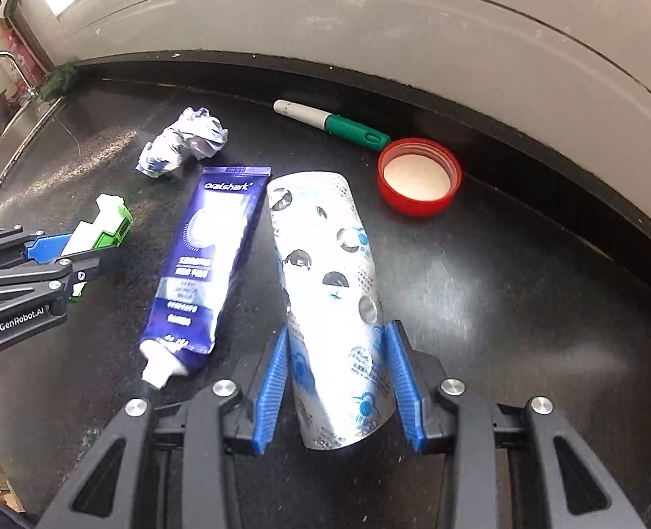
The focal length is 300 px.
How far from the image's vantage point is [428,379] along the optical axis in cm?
8.0

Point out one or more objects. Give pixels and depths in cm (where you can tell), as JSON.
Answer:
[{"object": "red lid", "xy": [419, 176], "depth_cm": 17.0}, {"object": "crumpled paper wrapper", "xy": [185, 141], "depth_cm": 18.8}, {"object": "blue toothpaste tube", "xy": [205, 260], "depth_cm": 16.4}, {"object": "green-capped pen", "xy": [333, 124], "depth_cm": 19.4}, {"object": "curled silver blister pack", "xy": [333, 289], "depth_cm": 10.9}, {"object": "tap", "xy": [24, 77]}]

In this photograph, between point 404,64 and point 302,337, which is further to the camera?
point 404,64

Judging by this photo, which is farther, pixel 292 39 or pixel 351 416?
pixel 292 39

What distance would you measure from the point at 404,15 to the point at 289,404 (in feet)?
0.71

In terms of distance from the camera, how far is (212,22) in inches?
7.24

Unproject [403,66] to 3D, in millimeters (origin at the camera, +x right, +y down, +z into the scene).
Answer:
(47, -122, 152)

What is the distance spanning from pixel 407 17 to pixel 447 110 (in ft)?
0.20

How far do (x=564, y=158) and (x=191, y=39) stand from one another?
0.33 metres

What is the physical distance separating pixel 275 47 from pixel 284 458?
27.2 cm

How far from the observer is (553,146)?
0.13m

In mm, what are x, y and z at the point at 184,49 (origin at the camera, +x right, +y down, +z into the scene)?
(-151, -222, 230)

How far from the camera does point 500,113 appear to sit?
141mm

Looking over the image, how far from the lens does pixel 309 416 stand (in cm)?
10.2

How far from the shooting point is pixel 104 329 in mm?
167

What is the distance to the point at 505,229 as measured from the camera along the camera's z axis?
0.16 meters

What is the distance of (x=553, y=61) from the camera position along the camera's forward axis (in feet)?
0.30

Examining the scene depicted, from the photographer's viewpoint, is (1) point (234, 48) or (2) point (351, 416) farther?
(1) point (234, 48)
